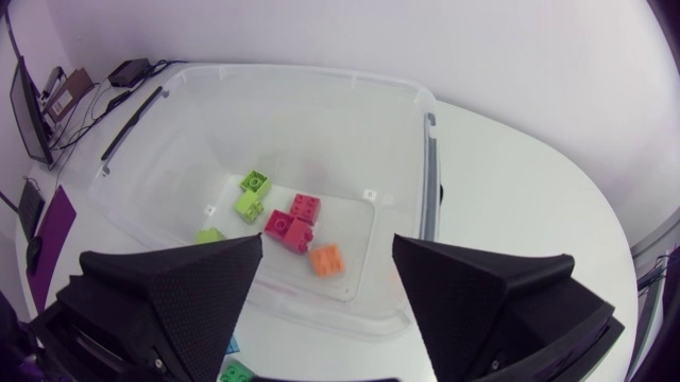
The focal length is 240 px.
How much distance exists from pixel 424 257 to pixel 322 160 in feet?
0.702

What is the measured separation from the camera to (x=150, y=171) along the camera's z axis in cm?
21.3

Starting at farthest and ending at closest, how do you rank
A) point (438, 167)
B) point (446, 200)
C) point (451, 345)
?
point (446, 200)
point (438, 167)
point (451, 345)

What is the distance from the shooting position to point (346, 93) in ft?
0.680

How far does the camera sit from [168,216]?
0.811 ft

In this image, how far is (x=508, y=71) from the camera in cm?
33.3

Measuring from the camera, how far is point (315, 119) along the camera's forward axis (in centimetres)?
23.8

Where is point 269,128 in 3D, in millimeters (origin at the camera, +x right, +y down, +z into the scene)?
(-69, -57, 264)

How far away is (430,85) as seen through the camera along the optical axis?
1.451 feet

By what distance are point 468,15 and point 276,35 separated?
402 millimetres

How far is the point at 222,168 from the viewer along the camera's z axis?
0.338 m

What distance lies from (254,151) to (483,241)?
0.336 m

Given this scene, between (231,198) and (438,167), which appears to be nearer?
(438,167)

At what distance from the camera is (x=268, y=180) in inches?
12.73

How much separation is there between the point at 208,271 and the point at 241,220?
0.881 feet

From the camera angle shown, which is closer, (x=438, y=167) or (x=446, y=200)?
(x=438, y=167)

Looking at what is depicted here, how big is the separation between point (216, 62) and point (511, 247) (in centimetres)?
81.4

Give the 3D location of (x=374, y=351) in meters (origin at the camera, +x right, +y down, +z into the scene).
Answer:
(0.049, 0.193, 0.216)

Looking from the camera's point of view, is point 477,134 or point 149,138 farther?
point 477,134

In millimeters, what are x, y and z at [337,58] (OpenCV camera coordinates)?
(15, -259, 477)

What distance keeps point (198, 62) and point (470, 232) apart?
2.686 ft

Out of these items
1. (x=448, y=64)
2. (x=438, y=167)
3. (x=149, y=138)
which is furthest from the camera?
(x=448, y=64)

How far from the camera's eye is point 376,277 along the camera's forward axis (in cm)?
26.7
